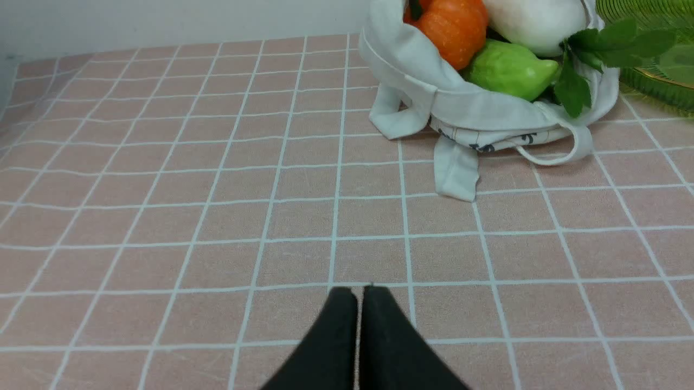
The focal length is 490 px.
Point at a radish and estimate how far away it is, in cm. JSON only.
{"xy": [534, 21], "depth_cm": 35.0}
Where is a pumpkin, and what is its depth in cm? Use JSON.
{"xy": [452, 27], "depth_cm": 35.6}
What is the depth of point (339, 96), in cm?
44.7
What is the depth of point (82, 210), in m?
0.35
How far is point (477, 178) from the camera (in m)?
0.34
